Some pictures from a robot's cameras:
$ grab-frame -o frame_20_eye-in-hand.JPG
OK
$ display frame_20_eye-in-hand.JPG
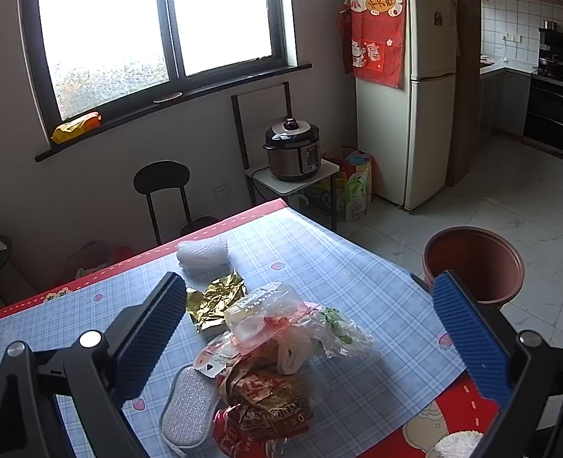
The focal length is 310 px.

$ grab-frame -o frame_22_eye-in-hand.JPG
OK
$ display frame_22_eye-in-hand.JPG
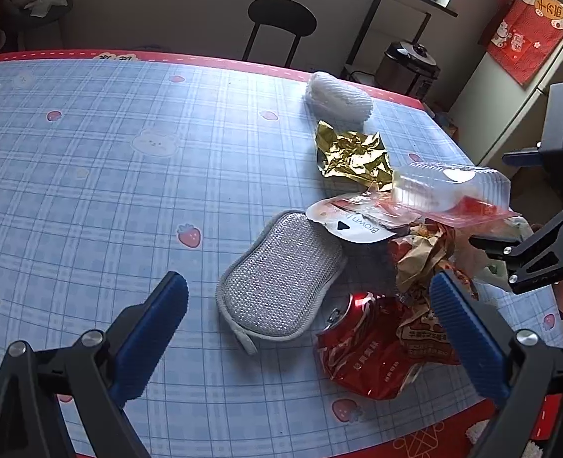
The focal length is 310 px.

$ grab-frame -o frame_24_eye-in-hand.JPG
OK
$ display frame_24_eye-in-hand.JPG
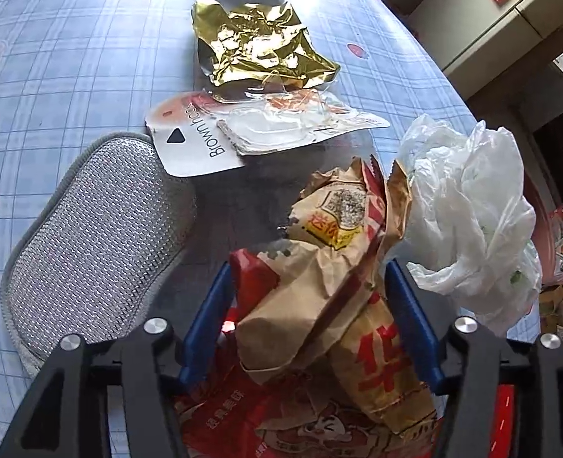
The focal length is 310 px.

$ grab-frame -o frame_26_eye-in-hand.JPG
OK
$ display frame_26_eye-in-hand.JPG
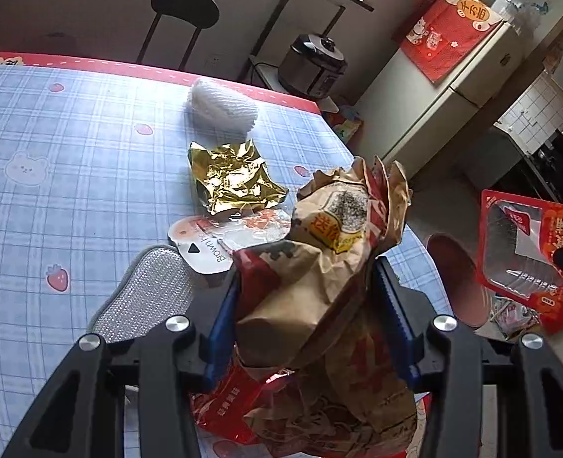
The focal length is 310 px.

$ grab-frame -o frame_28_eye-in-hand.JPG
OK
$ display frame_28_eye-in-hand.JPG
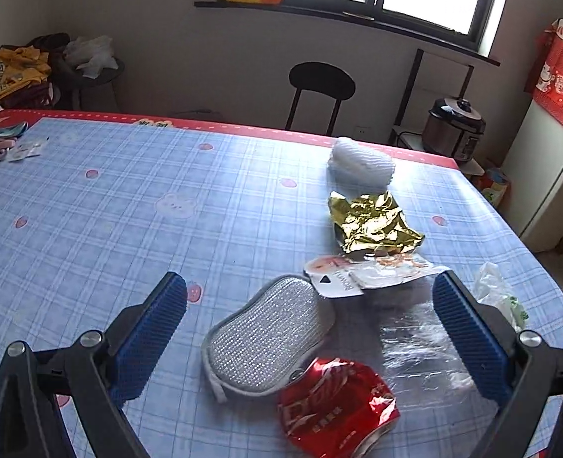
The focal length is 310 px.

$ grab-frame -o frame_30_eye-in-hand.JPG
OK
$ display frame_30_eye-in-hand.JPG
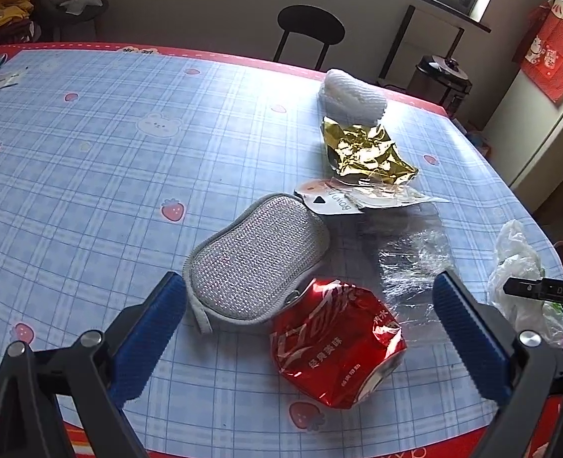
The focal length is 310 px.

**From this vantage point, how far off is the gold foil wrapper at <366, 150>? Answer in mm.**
Around 417 mm.

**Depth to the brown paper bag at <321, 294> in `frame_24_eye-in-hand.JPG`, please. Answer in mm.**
It's about 88 mm away.

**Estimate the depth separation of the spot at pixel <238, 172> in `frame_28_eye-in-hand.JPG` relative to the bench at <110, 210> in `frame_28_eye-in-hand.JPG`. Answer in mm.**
About 101 mm further away.

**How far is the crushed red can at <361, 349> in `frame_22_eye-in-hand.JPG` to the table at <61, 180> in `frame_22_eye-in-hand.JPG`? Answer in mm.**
Approximately 380 mm.

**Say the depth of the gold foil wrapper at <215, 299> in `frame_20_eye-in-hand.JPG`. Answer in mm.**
About 589 mm.

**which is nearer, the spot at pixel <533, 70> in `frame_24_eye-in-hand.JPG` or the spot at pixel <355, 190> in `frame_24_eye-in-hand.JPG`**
Looks like the spot at pixel <355, 190> in `frame_24_eye-in-hand.JPG`.

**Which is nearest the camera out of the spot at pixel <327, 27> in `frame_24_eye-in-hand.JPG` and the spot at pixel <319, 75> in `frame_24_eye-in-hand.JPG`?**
The spot at pixel <319, 75> in `frame_24_eye-in-hand.JPG` sits closer.

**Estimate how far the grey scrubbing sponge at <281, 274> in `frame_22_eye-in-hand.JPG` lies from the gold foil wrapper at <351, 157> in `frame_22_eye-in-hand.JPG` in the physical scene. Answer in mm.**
Estimated: 224 mm.

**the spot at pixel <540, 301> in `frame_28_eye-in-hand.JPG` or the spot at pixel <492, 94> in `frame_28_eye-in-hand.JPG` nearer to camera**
I'd say the spot at pixel <540, 301> in `frame_28_eye-in-hand.JPG`.

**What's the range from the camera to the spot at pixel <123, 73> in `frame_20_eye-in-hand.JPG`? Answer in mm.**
Close to 1223 mm.

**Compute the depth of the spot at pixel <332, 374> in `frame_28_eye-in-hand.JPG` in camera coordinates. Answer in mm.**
It's about 241 mm away.

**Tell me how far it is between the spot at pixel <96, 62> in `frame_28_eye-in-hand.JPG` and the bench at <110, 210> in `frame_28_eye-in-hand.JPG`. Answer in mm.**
865 mm

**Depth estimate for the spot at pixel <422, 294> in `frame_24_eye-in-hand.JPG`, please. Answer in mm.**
87 mm from the camera.

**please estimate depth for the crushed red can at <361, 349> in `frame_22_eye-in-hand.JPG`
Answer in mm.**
It's about 260 mm away.

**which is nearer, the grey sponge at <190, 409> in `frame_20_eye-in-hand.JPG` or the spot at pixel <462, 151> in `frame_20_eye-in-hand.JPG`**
The grey sponge at <190, 409> in `frame_20_eye-in-hand.JPG` is closer.

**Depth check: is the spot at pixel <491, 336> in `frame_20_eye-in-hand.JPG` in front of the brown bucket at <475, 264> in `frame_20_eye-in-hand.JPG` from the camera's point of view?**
yes

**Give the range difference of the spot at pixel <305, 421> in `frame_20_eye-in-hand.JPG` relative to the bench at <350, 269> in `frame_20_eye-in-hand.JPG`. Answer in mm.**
Something like -286 mm.

